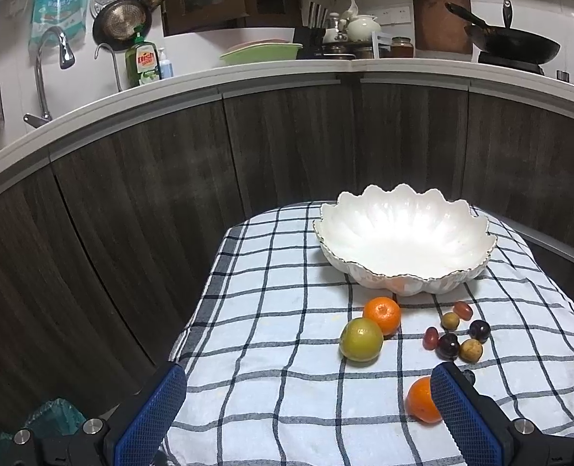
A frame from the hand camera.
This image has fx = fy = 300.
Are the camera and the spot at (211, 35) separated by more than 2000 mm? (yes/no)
no
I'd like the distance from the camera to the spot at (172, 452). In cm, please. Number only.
21
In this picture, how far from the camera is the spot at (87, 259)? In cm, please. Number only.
54
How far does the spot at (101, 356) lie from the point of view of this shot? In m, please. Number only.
0.59
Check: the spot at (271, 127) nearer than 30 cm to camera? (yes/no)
no
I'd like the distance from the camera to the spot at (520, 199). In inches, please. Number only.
23
